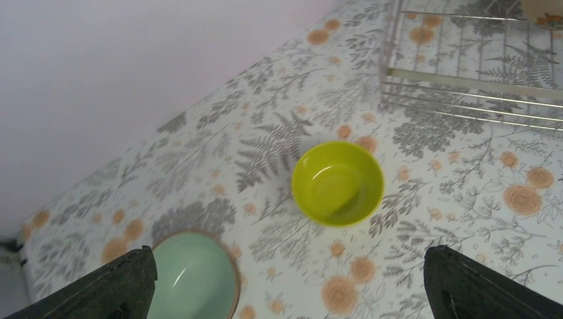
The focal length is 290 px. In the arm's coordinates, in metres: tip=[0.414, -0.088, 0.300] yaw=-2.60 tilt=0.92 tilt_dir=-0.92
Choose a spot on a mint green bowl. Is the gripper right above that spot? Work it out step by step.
Mint green bowl: pixel (198, 287)
Where the gripper would land: (324, 294)
Offset right in the image ≈ -0.148 m
Offset up in the image ≈ 0.008 m
Image right, in the arm's axes = (cos(yaw), sin(yaw)) = (cos(-2.60), sin(-2.60)) = (-0.857, -0.516)
Image up, in the arm's axes = (-sin(yaw), cos(yaw)) = (0.516, -0.857)
Move = offset right × image right + offset up × image up = -0.148 × (-0.857, -0.516) + 0.008 × (0.516, -0.857) = (0.131, 0.070) m
Goal = tip + move = (0.414, -0.088) + (0.131, 0.070) = (0.545, -0.018) m
Distance to move = √(0.131² + 0.070²) = 0.149 m
Lined up (within 0.02 m)? 0.149 ≥ 0.02, so no
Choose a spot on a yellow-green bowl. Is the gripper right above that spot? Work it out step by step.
Yellow-green bowl: pixel (336, 179)
Where the gripper would land: (324, 294)
Offset right in the image ≈ 0.028 m
Offset up in the image ≈ 0.143 m
Image right, in the arm's axes = (cos(yaw), sin(yaw)) = (cos(-2.60), sin(-2.60)) = (-0.857, -0.516)
Image up, in the arm's axes = (-sin(yaw), cos(yaw)) = (0.516, -0.857)
Move = offset right × image right + offset up × image up = 0.028 × (-0.857, -0.516) + 0.143 × (0.516, -0.857) = (0.050, -0.137) m
Goal = tip + move = (0.414, -0.088) + (0.050, -0.137) = (0.464, -0.225) m
Distance to move = √(0.050² + (-0.137)²) = 0.146 m
Lined up (within 0.02 m)? 0.146 ≥ 0.02, so no
